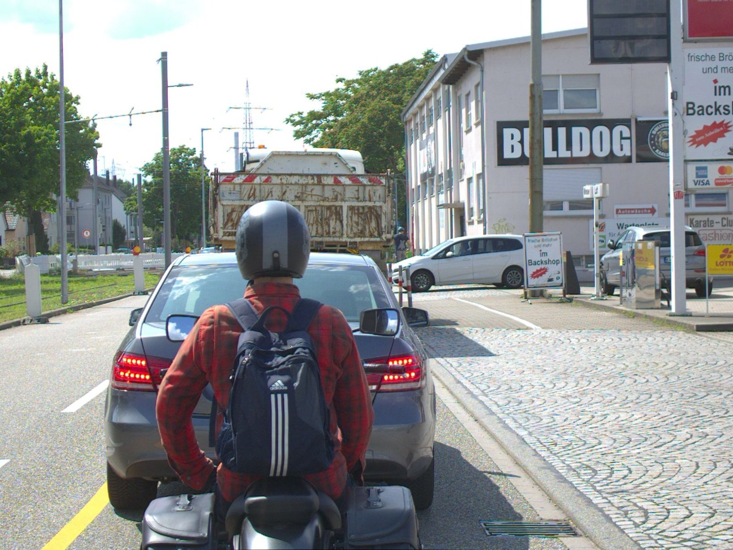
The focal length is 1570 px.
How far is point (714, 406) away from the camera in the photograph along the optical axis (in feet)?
44.9

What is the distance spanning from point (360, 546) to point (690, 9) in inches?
866

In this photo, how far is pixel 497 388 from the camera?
16.0 m

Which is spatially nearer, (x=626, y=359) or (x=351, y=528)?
(x=351, y=528)

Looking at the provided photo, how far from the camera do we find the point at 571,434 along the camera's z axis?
1216 centimetres

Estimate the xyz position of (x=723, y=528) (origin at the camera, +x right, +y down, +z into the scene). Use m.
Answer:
(1.85, 1.31, 8.21)

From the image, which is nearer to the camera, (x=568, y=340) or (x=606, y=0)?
(x=568, y=340)

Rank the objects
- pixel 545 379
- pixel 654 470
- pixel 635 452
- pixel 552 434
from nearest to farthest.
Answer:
1. pixel 654 470
2. pixel 635 452
3. pixel 552 434
4. pixel 545 379

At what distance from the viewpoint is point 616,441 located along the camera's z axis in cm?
1170

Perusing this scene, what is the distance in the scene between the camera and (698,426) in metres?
12.3

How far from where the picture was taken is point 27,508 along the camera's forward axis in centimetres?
915

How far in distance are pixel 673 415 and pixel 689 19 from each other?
1370 cm

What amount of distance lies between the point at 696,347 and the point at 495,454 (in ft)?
31.5

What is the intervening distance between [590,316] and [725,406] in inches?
549

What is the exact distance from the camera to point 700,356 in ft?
61.8

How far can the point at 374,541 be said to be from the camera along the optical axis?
453 centimetres

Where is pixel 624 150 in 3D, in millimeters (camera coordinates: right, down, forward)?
(8149, -3916, 49738)

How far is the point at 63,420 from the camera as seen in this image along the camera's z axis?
13401mm

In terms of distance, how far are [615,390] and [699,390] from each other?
0.82 m

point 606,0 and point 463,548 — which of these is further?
point 606,0

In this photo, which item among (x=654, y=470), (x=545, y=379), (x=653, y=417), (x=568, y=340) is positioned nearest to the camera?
(x=654, y=470)

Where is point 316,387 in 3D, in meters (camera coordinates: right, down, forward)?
(-0.15, 0.33, 4.60)

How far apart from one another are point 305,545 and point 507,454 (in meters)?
7.34
